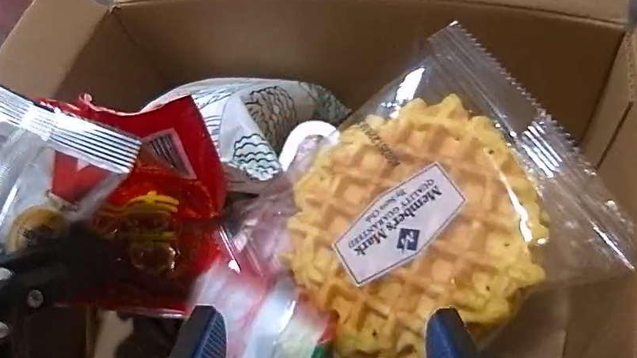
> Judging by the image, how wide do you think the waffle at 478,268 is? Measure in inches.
Probably around 2.9 in.
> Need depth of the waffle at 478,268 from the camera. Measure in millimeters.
About 130 mm.
